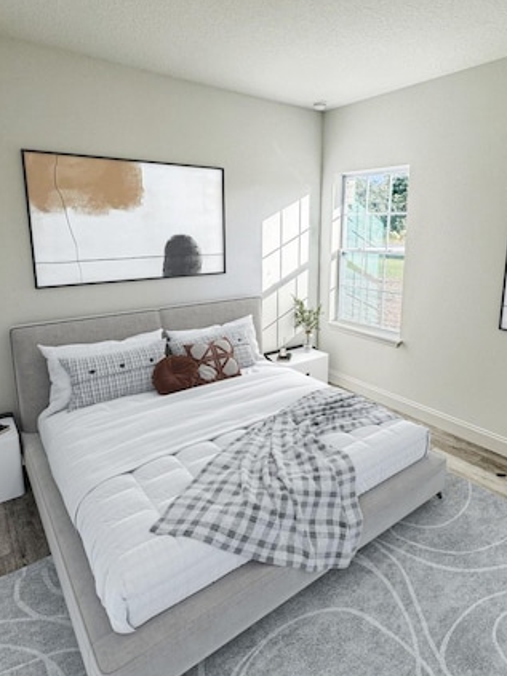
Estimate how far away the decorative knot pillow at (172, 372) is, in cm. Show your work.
Endpoints: (151, 378), (199, 378)
Real size ≈ 32.0 cm
Size in pixels = 199 − 151 = 48 px
Focal length ≈ 420 px
Depth = focal length × real size / size in pixels = 420 × 32.0 / 48 = 280.0 cm
